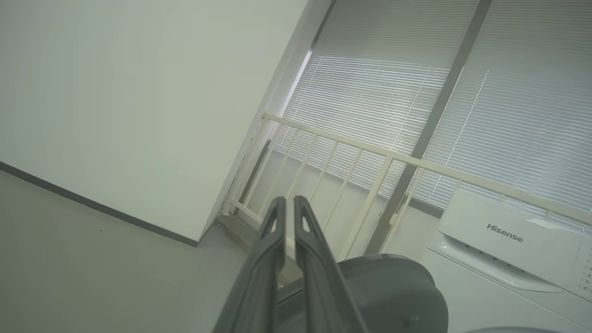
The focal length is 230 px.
Point (436, 257) is how far from the camera?
41.5 centimeters
Could you estimate how far point (464, 248) is from the camera?
40.1 centimeters
Give me the depth of point (542, 300).
33.4 centimeters
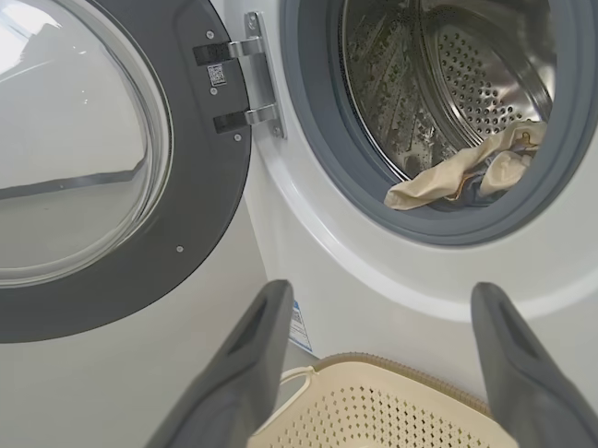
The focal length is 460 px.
The steel drum near (461, 46) is how far from the camera?
73.1 centimeters
Could you estimate how far point (337, 57) is from the camera?
54.6 centimeters
Give me the depth of point (187, 132).
52.4 centimeters
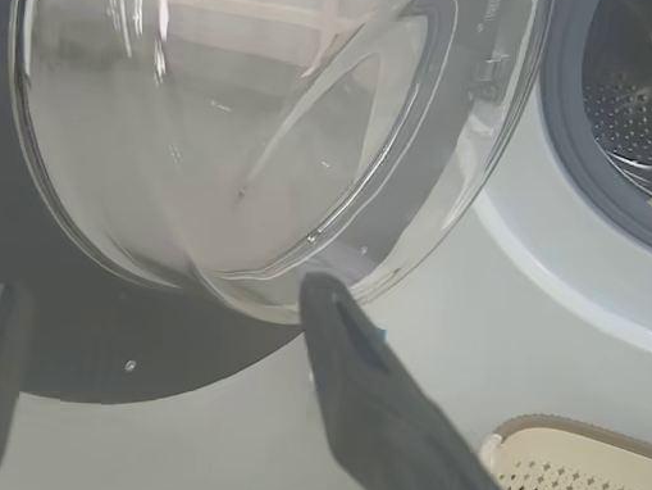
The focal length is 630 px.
Point (390, 303) is how far from the camera?
67.1 centimeters
Could you estimate how far point (523, 471) is from the camera?
63.5 centimeters
Give me the depth of point (638, 272).
58.5 centimeters
